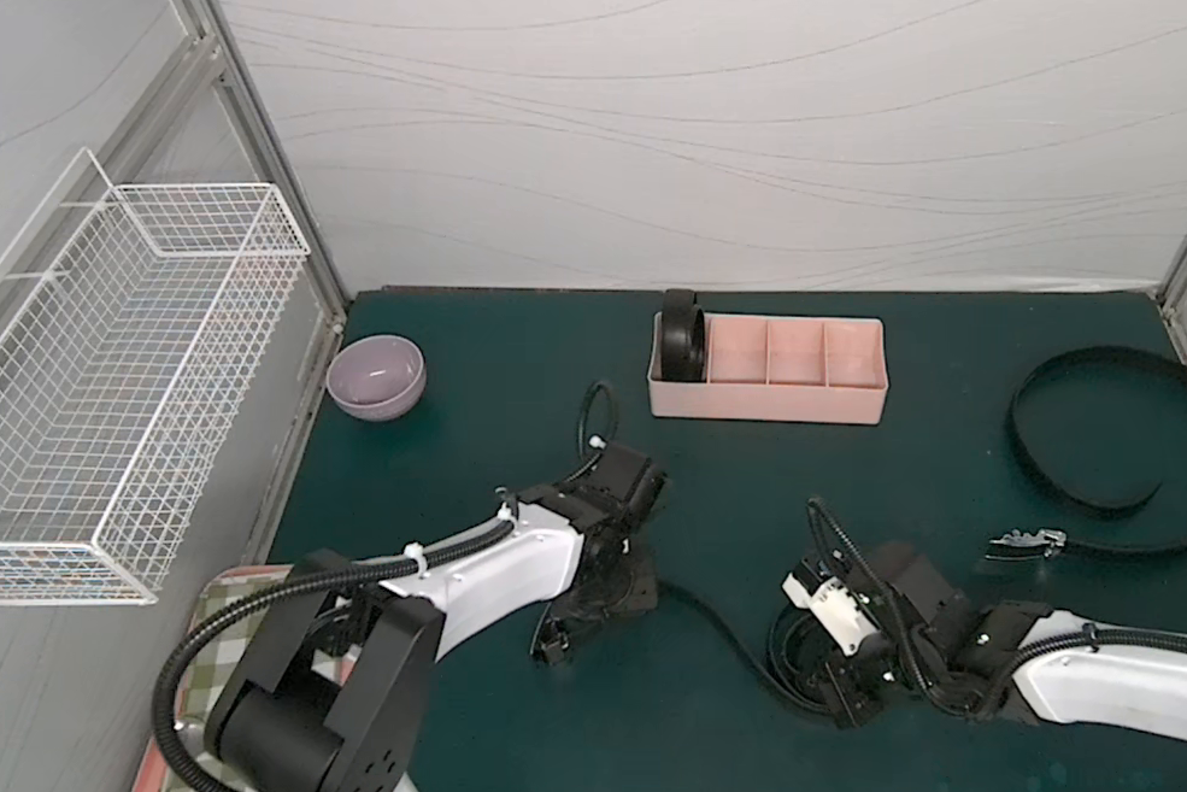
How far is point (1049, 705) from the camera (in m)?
0.61
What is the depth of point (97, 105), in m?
0.80
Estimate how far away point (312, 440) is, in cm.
108.8
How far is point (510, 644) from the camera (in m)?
0.88
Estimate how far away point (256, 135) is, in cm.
102.7
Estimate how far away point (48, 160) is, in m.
0.74
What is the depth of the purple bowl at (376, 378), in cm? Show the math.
Physical size ≈ 12.3 cm
Endpoints: (328, 378), (424, 378)
Apparent size = 424 − 328 = 96 px
Focal length ≈ 880 px
Depth = focal length × physical size ÷ apparent size = 880 × 12.3 ÷ 96 = 112.8 cm
